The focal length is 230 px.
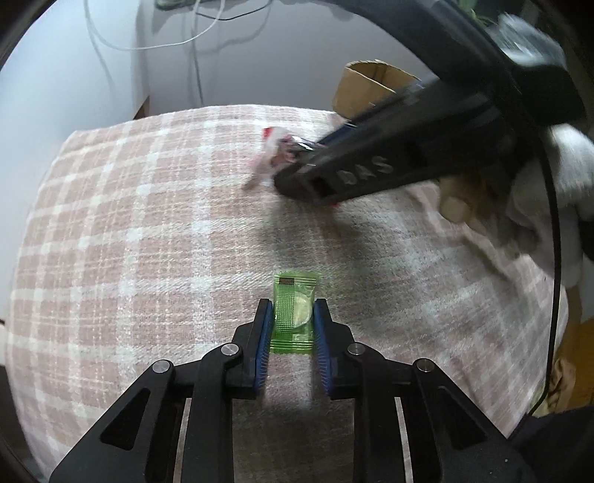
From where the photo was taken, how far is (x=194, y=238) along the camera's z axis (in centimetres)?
13.3

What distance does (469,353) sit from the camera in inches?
4.83

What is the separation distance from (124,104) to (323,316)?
1.789ft

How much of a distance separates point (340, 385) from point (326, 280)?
75mm

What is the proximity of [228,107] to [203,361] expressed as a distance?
23.3cm

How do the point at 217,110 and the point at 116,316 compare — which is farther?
the point at 217,110

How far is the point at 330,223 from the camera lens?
0.512 ft

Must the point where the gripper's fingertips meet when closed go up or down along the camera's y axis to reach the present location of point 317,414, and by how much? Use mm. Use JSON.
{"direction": "down", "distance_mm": 52}

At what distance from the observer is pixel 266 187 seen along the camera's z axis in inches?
6.36

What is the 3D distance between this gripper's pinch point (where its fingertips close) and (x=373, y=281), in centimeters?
5.5

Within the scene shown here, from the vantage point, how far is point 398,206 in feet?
0.585

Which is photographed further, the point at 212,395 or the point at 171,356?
the point at 171,356

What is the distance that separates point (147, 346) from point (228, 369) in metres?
0.063

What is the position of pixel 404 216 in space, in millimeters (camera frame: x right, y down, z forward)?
(93, -26, 174)

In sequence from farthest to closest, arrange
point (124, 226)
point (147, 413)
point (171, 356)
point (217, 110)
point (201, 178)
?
point (217, 110)
point (201, 178)
point (124, 226)
point (171, 356)
point (147, 413)

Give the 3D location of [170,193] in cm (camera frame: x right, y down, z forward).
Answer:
(-8.8, -3.9, 14.5)

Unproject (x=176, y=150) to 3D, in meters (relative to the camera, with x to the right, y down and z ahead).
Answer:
(-0.100, -0.082, 0.165)

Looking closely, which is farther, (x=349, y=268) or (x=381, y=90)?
(x=381, y=90)

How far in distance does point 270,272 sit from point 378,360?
8.0cm

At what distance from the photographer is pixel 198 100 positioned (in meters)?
0.508

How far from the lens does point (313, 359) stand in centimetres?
11.0

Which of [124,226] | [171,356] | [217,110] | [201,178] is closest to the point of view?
[171,356]

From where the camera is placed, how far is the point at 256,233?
14.3 cm

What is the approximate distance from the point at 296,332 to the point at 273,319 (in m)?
0.014

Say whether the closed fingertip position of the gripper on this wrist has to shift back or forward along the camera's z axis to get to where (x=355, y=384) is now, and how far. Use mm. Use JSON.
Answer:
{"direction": "back", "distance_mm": 66}

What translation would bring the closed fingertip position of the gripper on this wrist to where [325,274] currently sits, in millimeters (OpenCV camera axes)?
(20, -18, 7)

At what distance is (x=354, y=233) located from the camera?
0.156 m
